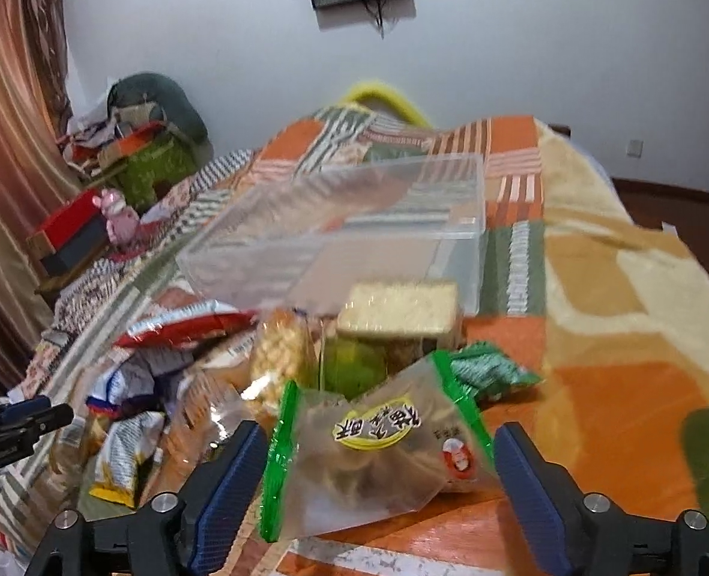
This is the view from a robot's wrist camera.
Estimate how far from the lens the point at (484, 542) is. A rough figure will do. Tell me briefly.
Maybe 12 centimeters.
Is the point at (407, 72) nearer the camera than the point at (446, 387), or is it the reverse? Answer in a sentence.
The point at (446, 387) is closer to the camera.
Estimate the camera's range to the point at (273, 104). A rough figure will do. Tell me briefly.
Depth: 160 centimeters.
depth from camera for the point at (497, 490)
A rough figure will do. Tell me briefly.
Maybe 13 centimeters.
Which of the point at (635, 196) or the point at (430, 438) is the shorter distance from the camera? Tell me briefly.
The point at (430, 438), by the look of it.
